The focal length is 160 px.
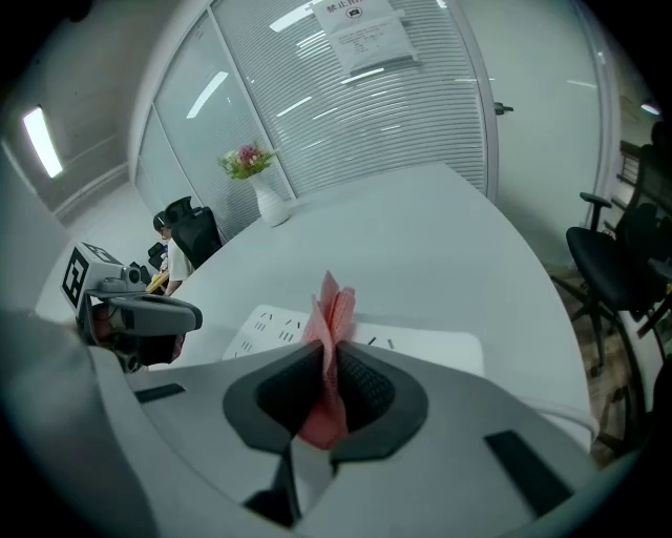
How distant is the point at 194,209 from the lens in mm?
1003

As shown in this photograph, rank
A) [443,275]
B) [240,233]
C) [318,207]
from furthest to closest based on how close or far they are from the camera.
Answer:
[240,233] → [318,207] → [443,275]

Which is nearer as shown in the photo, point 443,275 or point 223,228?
point 443,275

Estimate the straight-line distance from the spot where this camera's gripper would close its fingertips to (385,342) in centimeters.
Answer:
4.8

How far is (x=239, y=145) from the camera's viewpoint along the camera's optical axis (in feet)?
2.848

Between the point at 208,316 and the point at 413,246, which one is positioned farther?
the point at 208,316

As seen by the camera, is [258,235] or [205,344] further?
[258,235]

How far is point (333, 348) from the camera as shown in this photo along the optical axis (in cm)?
9.7

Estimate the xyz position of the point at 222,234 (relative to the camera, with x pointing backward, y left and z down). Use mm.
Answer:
(-1569, 1226, -338)

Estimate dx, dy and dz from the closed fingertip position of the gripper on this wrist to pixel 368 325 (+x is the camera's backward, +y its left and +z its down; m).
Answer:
(-0.017, -0.037, -0.003)

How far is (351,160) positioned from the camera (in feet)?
2.468

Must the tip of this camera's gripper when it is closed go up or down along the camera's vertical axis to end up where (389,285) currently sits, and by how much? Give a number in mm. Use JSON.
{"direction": "up", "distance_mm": 28}

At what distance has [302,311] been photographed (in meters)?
0.201

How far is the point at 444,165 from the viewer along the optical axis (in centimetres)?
51.2

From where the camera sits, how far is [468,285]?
0.457ft

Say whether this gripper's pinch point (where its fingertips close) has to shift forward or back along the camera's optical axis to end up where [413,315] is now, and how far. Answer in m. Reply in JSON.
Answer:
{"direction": "forward", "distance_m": 0.037}

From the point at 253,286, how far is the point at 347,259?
0.194 metres

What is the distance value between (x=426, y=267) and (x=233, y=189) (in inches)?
58.51

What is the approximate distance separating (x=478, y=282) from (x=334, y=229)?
29.4cm

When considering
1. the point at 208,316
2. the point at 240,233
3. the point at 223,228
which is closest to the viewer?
the point at 208,316

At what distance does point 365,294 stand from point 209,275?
0.539 metres

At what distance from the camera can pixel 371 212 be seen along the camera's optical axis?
36.5 cm

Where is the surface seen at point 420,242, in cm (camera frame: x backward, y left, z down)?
(-22.1, -13.6, -3.5)

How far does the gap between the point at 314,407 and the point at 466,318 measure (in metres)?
0.149

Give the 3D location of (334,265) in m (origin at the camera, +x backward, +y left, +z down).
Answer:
(-0.256, -0.005, 0.001)

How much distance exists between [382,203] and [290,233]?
274mm

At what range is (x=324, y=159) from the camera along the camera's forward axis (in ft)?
2.593
